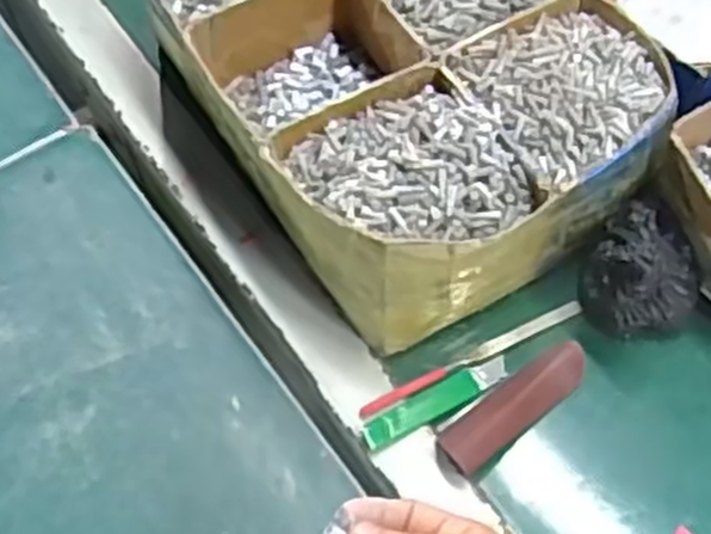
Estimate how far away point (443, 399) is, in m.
0.625
